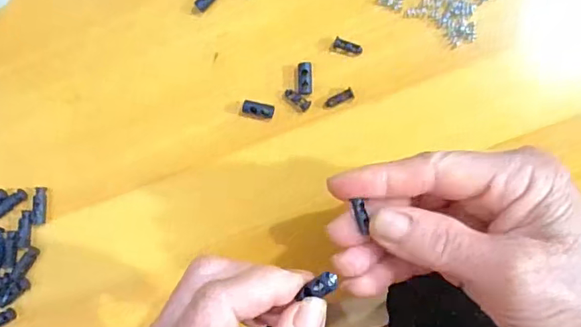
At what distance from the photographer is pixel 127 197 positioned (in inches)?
12.39

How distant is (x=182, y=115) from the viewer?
31.4cm

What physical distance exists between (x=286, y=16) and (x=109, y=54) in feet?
0.378

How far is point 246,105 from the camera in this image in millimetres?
302

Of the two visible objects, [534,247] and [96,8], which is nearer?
[534,247]

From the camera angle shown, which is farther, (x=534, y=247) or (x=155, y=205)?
(x=155, y=205)

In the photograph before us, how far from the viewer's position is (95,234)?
31.2cm

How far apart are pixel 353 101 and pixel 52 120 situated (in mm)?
192

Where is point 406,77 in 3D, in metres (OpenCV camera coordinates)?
(0.066, -0.049, 0.296)

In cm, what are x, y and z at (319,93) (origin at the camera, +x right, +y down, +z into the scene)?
(1.7, -4.1, 30.1)

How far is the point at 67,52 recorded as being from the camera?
323 mm

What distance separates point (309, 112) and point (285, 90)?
0.019 metres

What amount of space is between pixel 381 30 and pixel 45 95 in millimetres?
215

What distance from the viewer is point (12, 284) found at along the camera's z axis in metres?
0.310

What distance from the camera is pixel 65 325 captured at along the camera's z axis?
311mm

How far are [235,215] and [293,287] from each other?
0.108 meters

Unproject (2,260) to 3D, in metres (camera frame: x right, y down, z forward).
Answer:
(-0.181, 0.061, 0.311)

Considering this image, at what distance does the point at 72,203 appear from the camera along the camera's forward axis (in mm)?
316

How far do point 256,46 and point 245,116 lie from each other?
43 mm

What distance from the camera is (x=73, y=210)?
1.034 feet

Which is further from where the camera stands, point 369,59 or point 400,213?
point 369,59
